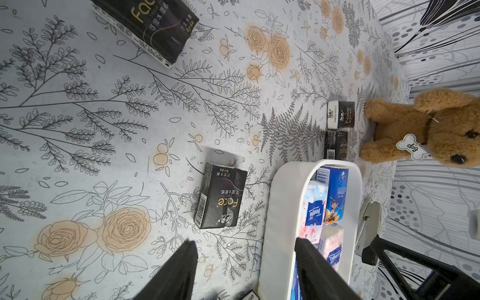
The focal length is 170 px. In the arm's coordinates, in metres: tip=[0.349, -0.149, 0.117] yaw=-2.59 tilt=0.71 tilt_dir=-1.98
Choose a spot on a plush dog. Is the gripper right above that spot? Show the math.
Plush dog: at (441, 127)
Where the gripper would land: (185, 193)
Error right in the picture ≈ 0.431 m
Error up in the picture ≈ 0.072 m
Picture right, in the arm's axes = (cos(yaw), sin(yaw)) = (cos(-2.59), sin(-2.59)) = (-0.852, -0.524)
Picture up, in the arm's axes = (-sin(yaw), cos(yaw)) = (0.524, -0.852)
Move = error right × picture right + error up × picture up = 0.431 × (-0.852, -0.524) + 0.072 × (0.524, -0.852) = (-0.329, -0.287) m
Goal = tip + move = (0.349, -0.149) + (-0.329, -0.287) = (0.020, -0.436) m
Distance to move = √((-0.329)² + (-0.287)²) = 0.437 m
Lined up (within 0.02 m)? 0.437 ≥ 0.02, so no
